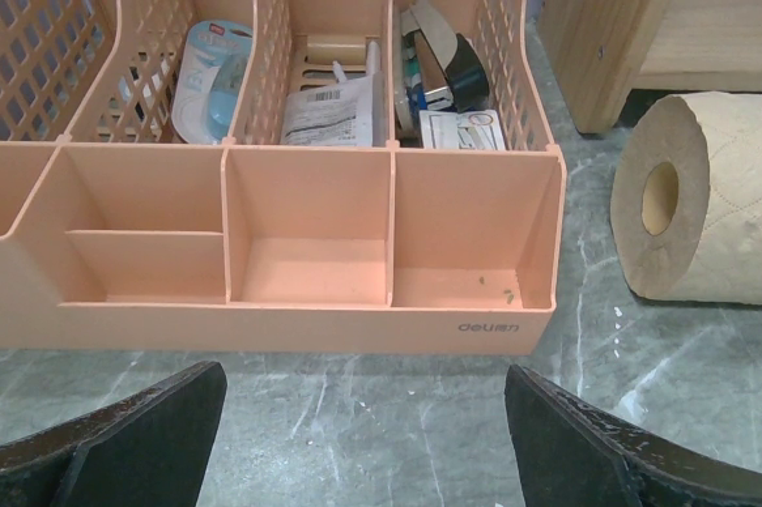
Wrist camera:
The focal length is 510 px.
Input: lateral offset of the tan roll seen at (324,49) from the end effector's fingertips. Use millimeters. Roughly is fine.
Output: Left: 54 millimeters.
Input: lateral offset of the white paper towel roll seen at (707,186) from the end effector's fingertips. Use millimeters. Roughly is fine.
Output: Right: 148 millimeters.
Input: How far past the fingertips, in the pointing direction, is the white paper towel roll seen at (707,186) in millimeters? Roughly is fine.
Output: 117 millimeters.
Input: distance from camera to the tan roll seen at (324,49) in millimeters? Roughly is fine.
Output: 426 millimeters.
